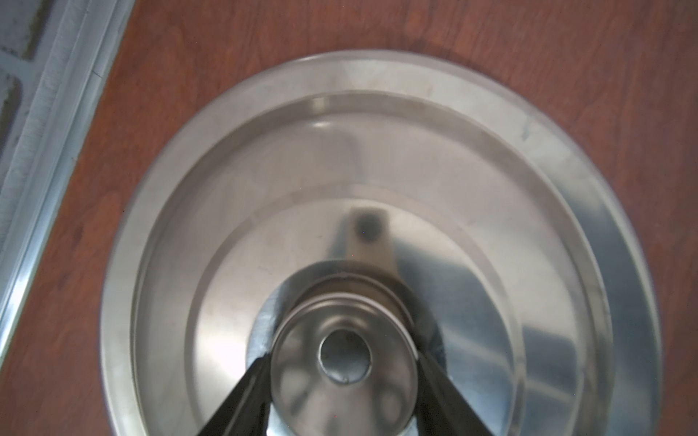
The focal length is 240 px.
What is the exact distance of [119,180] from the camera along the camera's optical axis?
5.11 inches

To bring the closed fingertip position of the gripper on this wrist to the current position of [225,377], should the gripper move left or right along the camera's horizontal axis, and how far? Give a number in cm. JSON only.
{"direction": "left", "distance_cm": 5.4}

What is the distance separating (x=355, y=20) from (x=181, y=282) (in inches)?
5.74

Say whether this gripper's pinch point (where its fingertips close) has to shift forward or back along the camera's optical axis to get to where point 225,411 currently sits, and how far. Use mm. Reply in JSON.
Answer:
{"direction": "back", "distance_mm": 29}

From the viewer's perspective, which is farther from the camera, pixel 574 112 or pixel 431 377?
pixel 574 112

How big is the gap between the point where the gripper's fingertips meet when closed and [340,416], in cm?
2.0

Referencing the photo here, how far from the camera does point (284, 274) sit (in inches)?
4.71

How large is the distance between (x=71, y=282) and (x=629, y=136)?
0.961ft

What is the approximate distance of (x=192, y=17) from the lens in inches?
4.95

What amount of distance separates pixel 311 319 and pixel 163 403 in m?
0.088

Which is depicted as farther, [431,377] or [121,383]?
[121,383]

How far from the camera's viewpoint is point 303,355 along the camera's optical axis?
97mm

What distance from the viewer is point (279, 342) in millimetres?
96

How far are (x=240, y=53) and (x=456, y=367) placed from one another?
0.178 meters

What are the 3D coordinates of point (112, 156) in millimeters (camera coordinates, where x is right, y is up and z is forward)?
(-123, 34, 130)

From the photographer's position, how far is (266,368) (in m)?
0.087

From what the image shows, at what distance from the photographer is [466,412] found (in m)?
0.065

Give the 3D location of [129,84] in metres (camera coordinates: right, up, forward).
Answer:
(-0.114, 0.069, 0.130)

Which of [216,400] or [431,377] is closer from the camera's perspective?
[431,377]

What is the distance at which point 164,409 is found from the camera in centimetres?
11.6

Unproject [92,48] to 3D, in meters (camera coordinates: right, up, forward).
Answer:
(-0.134, 0.088, 0.130)

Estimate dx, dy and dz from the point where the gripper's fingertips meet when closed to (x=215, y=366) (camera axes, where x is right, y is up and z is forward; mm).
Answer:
(-60, -11, 18)

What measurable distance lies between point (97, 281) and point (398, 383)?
160 mm

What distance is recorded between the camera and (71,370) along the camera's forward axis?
5.16 inches

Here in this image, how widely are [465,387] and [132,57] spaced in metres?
0.228
